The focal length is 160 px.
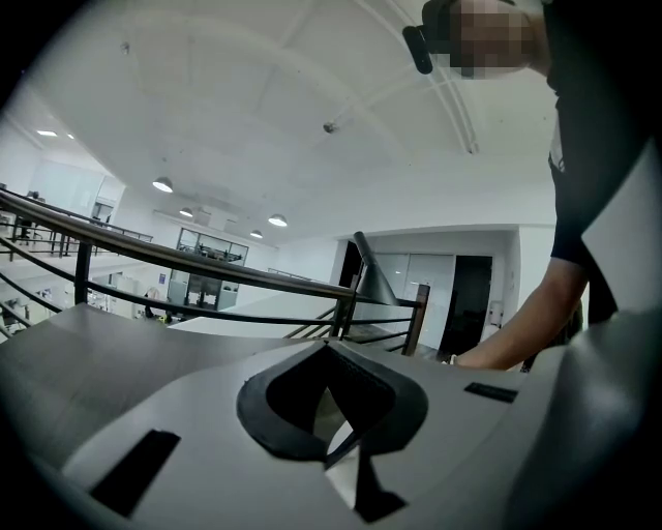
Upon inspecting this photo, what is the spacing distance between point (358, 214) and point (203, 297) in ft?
25.403

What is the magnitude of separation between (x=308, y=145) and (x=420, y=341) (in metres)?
5.329

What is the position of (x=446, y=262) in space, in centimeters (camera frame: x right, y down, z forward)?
(298.4, -9.0, 346.1)

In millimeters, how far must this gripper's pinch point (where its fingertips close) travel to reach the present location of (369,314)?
5146

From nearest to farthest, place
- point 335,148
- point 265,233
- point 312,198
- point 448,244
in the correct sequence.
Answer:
1. point 335,148
2. point 448,244
3. point 312,198
4. point 265,233

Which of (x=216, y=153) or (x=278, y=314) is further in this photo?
(x=216, y=153)

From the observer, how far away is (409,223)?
2.459 metres

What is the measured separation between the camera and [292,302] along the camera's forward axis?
2.434 meters

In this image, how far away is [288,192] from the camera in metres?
4.584

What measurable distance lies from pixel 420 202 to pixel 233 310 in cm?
332.5

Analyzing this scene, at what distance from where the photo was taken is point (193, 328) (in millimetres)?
1608

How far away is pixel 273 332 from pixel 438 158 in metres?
4.024

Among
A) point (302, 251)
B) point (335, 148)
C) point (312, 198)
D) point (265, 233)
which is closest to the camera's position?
point (335, 148)

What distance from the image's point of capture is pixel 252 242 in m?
6.495

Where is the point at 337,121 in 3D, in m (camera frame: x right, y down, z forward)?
(0.137, -2.460, 2.098)

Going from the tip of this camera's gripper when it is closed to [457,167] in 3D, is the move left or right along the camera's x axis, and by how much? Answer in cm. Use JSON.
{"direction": "right", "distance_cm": 205.9}

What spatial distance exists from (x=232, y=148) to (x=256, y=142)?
0.738 metres

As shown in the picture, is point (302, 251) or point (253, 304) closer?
point (253, 304)

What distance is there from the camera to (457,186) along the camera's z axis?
73.07 inches

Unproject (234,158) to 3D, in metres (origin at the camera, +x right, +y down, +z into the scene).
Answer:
(-2.473, -2.782, 3.213)

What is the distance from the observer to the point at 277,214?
13.088ft

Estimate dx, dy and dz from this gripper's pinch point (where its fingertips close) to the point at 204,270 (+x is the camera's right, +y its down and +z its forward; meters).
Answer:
(-0.535, -0.033, 0.445)

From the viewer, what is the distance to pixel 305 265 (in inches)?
206.74

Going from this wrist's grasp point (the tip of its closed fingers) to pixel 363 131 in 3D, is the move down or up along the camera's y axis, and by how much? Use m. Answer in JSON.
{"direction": "up", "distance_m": 2.398}

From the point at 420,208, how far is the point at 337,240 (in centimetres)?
239.7

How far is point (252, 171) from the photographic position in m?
3.696

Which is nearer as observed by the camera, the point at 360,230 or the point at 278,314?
the point at 278,314
